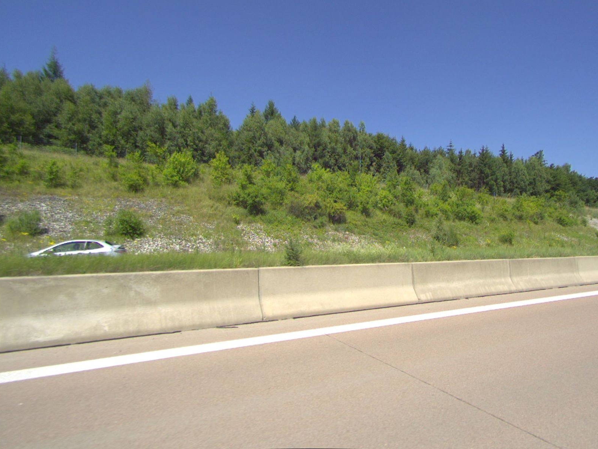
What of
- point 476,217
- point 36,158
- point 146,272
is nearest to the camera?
point 146,272

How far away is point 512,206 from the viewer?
60.7 metres

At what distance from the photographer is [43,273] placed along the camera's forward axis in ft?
16.4

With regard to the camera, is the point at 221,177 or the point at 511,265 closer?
the point at 511,265

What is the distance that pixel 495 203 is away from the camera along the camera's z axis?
64.0 meters

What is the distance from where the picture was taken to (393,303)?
719 cm

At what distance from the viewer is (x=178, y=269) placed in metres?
5.63

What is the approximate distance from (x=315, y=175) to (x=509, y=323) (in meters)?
43.9

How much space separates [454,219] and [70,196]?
44.6m

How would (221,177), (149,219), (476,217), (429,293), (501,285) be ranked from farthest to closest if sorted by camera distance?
(476,217) > (221,177) > (149,219) > (501,285) > (429,293)

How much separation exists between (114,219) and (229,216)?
9.86 metres

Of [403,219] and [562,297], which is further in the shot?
[403,219]

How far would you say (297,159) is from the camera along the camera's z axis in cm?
6499

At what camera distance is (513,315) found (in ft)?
20.7

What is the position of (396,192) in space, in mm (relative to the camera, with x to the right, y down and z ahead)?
(14454, -4569, 53680)

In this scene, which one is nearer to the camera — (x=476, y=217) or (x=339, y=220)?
(x=339, y=220)

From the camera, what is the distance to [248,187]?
35.9m

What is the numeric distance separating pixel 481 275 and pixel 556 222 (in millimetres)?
68274

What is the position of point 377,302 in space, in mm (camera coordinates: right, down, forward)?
(1532, 1451, 7096)

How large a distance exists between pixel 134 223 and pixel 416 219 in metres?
32.5

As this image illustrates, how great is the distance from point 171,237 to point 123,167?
14.5 m

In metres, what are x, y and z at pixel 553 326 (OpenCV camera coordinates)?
(4.04, 1.55, 5.65)

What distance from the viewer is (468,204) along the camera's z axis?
52066 mm
